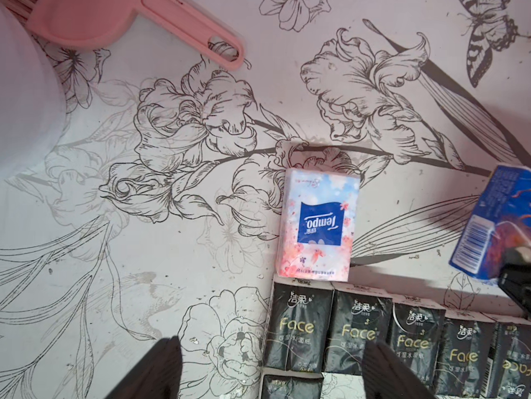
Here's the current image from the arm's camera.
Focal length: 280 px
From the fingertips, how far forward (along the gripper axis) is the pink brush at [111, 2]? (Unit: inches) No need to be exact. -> 7 in from the fingertips.
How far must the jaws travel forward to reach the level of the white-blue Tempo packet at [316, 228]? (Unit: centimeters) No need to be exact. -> Close to 11 cm.
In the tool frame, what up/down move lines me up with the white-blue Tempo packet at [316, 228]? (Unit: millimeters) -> It's 23 mm down in the gripper's frame.
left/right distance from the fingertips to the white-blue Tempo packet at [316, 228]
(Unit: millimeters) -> 30 mm right, more or less.
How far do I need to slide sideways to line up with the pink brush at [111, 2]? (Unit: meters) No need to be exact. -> It's 0.11 m left.
